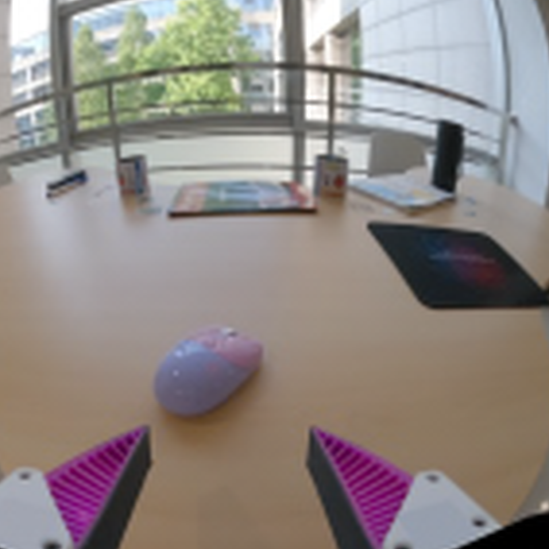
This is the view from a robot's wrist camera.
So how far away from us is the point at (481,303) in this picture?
around 39.7cm
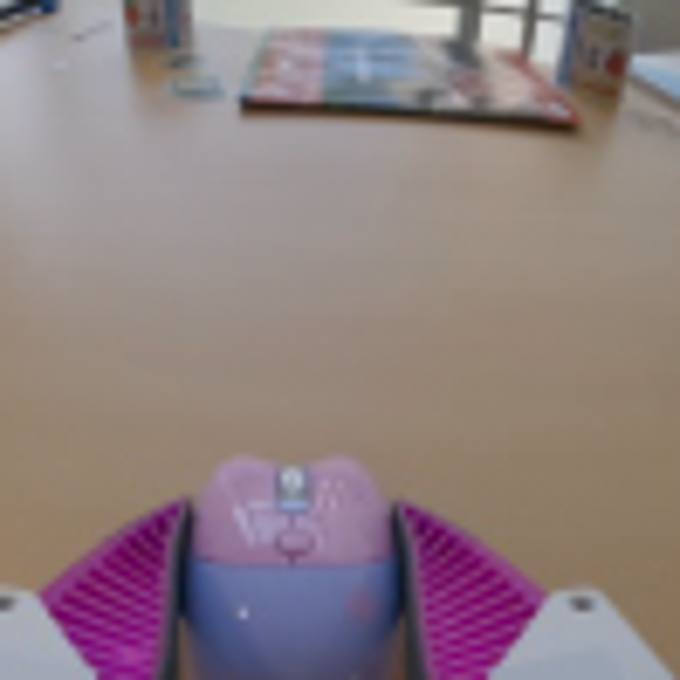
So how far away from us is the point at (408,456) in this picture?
around 23.0cm
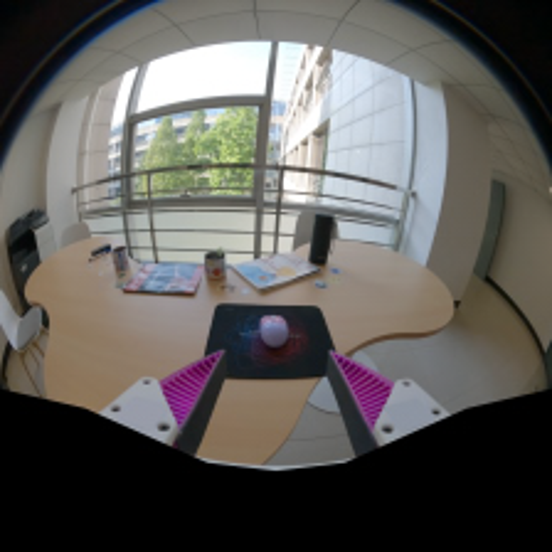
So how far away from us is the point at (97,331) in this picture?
around 41.9cm
